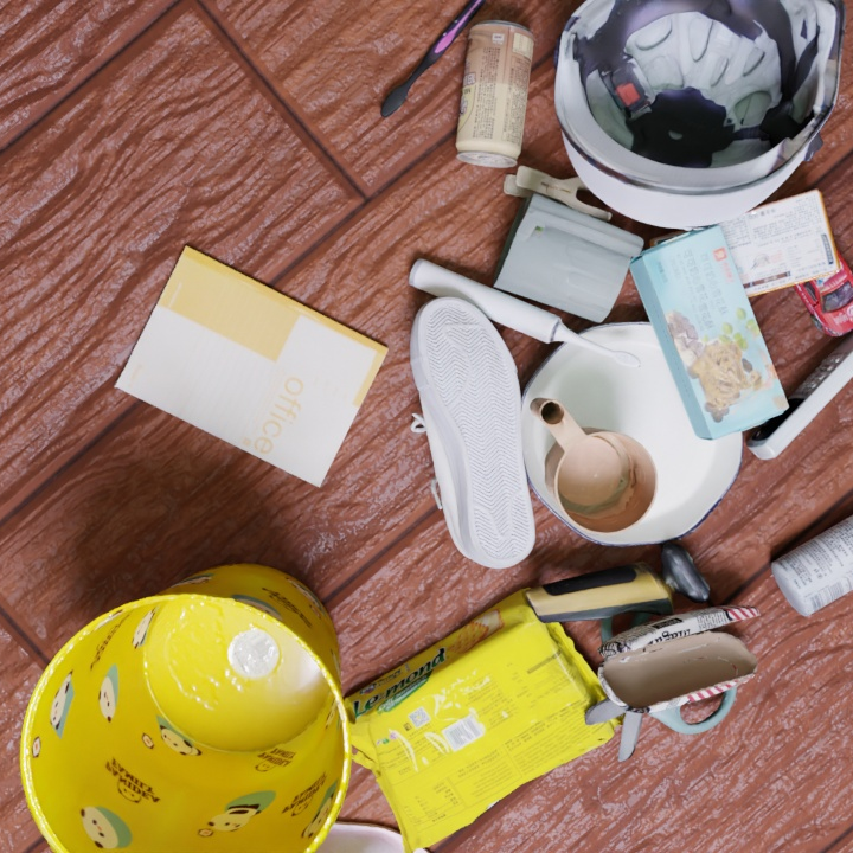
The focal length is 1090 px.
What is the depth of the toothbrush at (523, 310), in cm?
96.0
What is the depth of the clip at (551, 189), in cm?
97.4
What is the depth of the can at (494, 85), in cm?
96.1
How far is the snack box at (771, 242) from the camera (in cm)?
97.1
